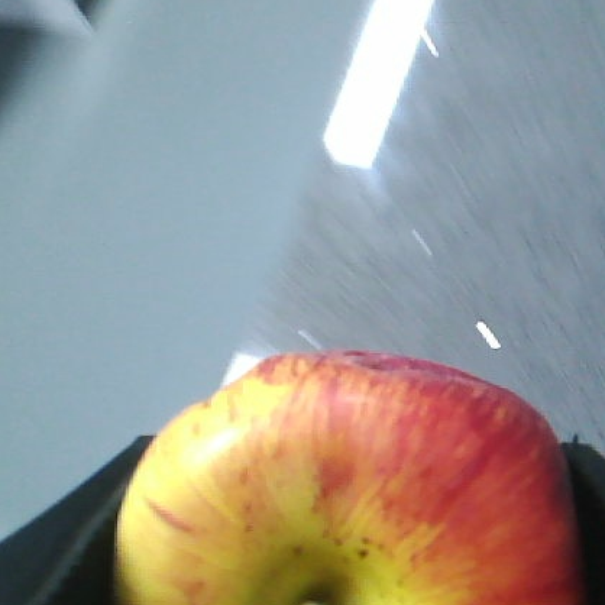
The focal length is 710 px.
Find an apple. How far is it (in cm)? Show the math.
Location: (358, 515)
Opposite edges: (119, 517), (575, 517)
Size in pixels = 575 - 119 = 456 px
Actual size ≈ 5.8 cm
Distance = focal length * actual size / size in pixels = 710 * 5.8 / 456 = 9.0 cm
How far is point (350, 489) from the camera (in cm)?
8.5
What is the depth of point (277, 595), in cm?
8.7
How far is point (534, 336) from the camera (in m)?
0.369
